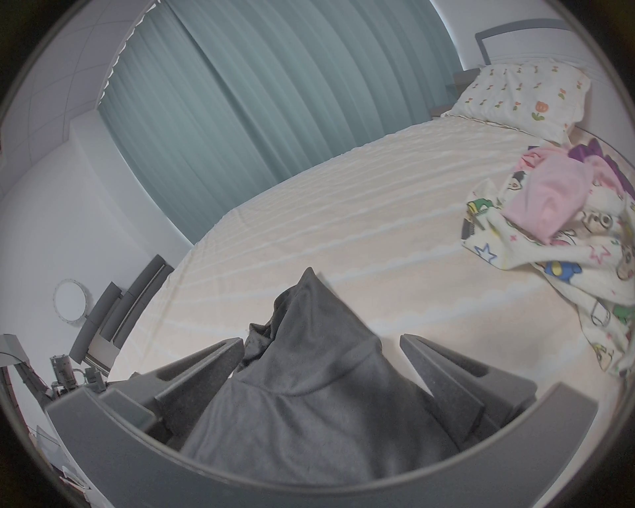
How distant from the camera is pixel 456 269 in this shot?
152 millimetres

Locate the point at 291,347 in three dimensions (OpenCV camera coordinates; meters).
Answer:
(-0.027, 0.098, 0.166)

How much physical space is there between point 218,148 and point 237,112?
0.365 meters

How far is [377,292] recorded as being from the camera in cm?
18.4

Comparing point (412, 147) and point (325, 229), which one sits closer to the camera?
point (325, 229)

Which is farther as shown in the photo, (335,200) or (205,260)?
(205,260)

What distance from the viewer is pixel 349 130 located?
3.366 ft

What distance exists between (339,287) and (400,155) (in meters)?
0.484

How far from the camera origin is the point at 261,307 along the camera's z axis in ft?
0.848

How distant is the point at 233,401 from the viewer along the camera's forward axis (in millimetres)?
148

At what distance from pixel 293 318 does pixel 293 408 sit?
0.093m

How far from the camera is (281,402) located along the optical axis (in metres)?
0.132

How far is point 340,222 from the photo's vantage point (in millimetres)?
332

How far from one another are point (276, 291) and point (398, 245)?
196 mm

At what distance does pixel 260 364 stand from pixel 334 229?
252mm

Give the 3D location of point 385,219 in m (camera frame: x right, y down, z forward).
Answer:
(0.114, -0.058, 0.271)

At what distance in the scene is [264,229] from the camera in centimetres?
50.9

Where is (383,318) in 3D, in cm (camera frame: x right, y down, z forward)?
(6.7, 6.4, 15.9)

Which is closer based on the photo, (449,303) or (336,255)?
(449,303)

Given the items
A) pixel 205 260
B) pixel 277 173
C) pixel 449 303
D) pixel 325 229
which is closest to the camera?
pixel 449 303

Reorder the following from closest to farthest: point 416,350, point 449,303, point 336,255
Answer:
point 416,350 < point 449,303 < point 336,255

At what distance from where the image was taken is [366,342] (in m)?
0.135

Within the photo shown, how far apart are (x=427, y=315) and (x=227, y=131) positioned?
1642 millimetres
